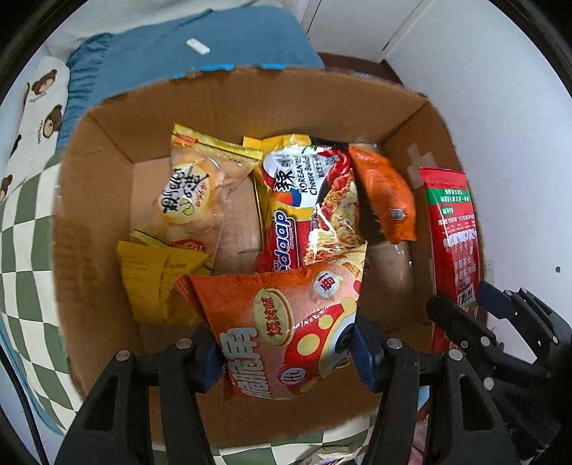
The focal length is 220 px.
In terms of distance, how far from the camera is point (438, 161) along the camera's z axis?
0.580ft

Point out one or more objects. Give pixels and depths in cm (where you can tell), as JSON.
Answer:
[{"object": "Korean cheese noodle pack", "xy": [304, 200], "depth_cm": 18.7}, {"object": "open cardboard box", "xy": [89, 200]}, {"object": "checkered blanket", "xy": [24, 250]}, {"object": "orange pouch", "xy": [385, 193], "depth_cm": 19.9}, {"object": "yellow-topped bread pack", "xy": [193, 193], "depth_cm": 16.9}, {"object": "yellow sachet", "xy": [157, 283], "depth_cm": 14.3}]

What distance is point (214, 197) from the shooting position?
181mm

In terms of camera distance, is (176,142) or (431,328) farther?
(431,328)

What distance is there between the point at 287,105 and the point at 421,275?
0.234m

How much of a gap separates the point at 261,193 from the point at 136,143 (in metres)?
0.141

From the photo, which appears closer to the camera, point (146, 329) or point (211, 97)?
point (211, 97)

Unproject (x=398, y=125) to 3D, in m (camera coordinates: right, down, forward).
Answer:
(0.131, -0.139, 0.208)

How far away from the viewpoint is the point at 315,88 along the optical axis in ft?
0.492

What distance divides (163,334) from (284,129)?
24.3cm

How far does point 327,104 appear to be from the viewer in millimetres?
172

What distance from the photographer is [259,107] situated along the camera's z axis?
16.5cm

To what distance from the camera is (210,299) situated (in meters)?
0.079

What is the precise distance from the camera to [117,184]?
0.545 feet

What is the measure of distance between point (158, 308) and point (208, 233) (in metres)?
0.080

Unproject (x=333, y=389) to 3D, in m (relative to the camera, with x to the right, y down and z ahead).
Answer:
(0.036, 0.114, 0.141)

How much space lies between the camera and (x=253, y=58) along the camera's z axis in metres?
0.646
